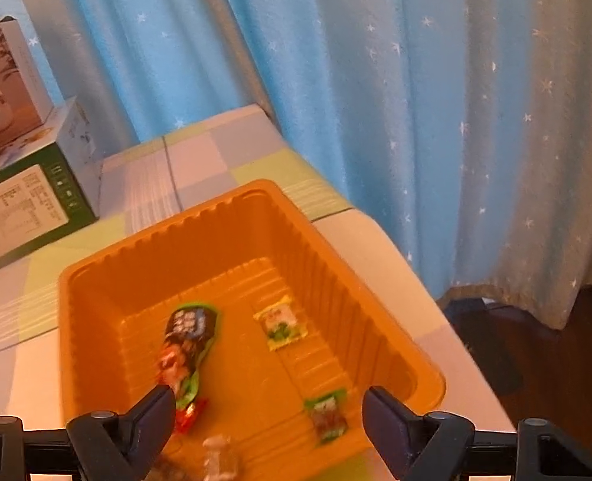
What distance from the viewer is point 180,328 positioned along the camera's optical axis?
34.4cm

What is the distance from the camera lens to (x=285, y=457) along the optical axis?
0.258 metres

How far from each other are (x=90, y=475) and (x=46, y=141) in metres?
0.528

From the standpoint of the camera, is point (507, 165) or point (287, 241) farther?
point (507, 165)

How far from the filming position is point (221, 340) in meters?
0.348

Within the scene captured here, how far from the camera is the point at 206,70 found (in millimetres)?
772

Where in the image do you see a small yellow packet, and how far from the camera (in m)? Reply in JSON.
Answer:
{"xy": [281, 329], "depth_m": 0.330}

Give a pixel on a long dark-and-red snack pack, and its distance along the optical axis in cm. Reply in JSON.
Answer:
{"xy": [185, 347], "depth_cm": 31.4}

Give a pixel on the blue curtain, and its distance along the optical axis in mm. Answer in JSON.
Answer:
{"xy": [389, 58], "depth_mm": 721}

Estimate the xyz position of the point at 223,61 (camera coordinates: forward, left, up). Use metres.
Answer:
(0.732, 0.122, 0.318)

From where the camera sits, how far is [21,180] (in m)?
0.476

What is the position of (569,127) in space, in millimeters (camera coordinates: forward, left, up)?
(801, -587, 256)

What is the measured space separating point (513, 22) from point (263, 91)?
0.503 metres

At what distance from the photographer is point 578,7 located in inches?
25.05

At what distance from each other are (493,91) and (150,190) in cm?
68.4

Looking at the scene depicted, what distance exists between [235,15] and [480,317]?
1021mm

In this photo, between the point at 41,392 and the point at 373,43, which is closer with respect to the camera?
the point at 41,392

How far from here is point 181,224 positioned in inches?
15.11

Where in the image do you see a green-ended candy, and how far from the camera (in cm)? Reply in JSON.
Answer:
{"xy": [328, 419], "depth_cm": 26.0}

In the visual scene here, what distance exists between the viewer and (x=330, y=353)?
31.6 centimetres

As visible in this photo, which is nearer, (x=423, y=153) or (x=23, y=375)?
(x=23, y=375)
